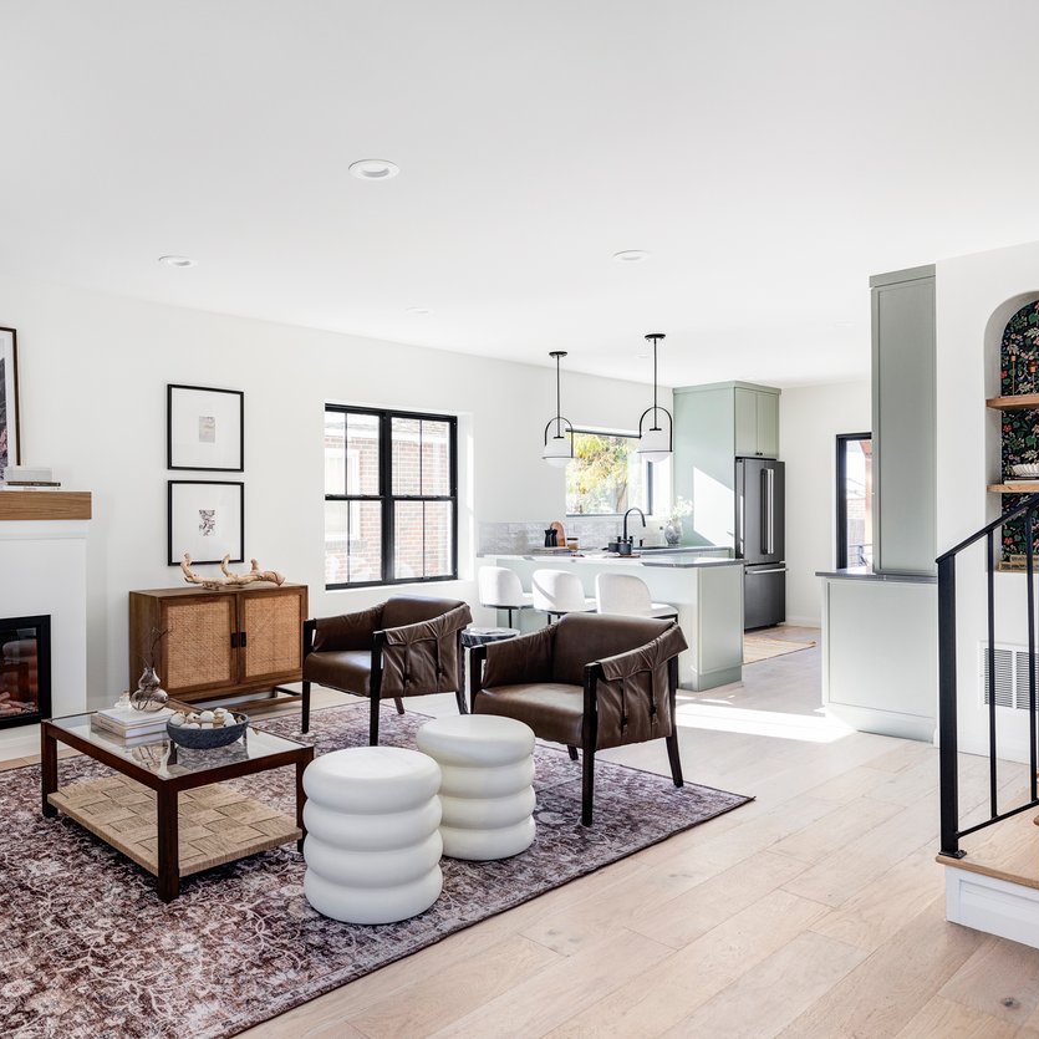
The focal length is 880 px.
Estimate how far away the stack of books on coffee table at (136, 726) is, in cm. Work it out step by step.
Edge pixels: (91, 724), (166, 728)
True size ≈ 28.6 cm
Apparent size = √((166 − 91)² + (728 − 724)²) = 75 px
Distance from the camera = focal length × true size ÷ apparent size = 880 × 28.6 ÷ 75 = 335.6 cm
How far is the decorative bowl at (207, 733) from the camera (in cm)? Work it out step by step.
Edge pixels: (167, 735), (247, 727)
True size ≈ 28.3 cm
Apparent size = √((247 − 167)² + (735 − 727)²) = 80 px
Distance from the camera = focal length × true size ÷ apparent size = 880 × 28.3 ÷ 80 = 311.3 cm
